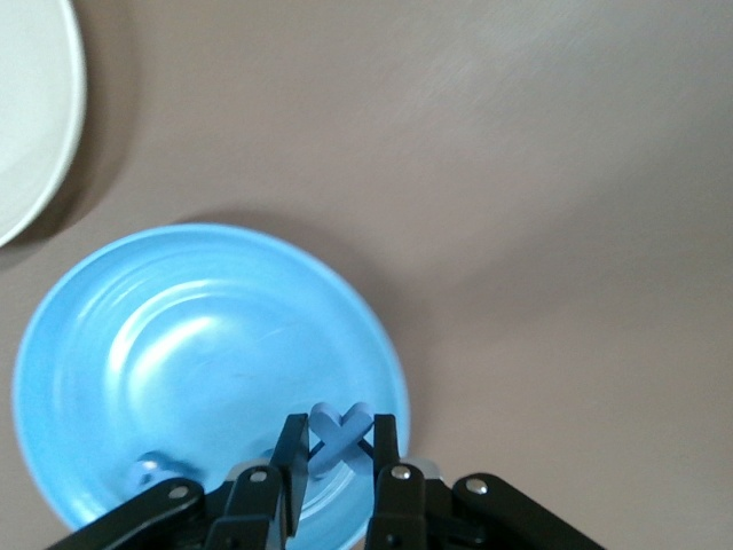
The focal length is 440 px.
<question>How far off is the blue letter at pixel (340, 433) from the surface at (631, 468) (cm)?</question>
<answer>~19.5 cm.</answer>
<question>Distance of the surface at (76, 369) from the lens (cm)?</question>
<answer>~23.7 cm.</answer>
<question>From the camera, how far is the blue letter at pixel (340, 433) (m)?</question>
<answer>~0.156 m.</answer>
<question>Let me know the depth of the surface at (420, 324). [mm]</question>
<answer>~239 mm.</answer>
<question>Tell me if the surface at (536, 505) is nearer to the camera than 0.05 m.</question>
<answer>No.</answer>
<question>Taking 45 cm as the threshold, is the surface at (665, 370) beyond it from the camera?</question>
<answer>No.</answer>
